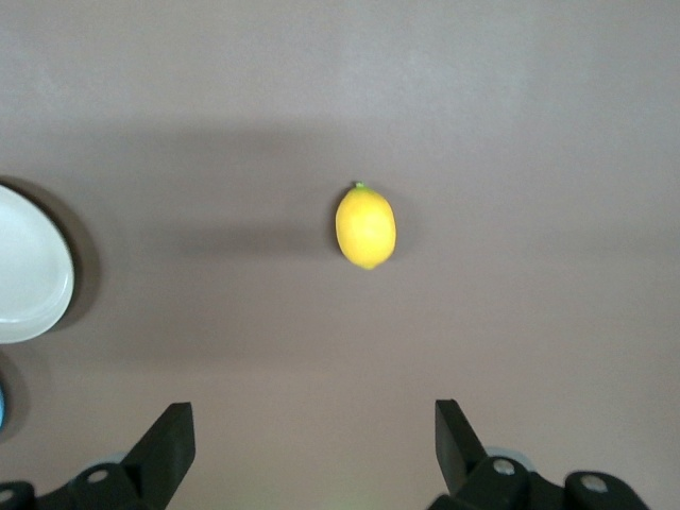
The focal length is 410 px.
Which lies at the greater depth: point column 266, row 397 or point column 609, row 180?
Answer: Point column 266, row 397.
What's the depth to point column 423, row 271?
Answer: Approx. 47.9 cm.
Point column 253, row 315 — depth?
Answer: Approx. 49.1 cm.
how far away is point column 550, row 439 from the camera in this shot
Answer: Approx. 56.2 cm.
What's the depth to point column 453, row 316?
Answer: Approx. 49.8 cm.
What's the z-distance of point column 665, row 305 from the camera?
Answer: Approx. 50.0 cm.
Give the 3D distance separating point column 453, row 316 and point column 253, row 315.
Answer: Approx. 24.1 cm.
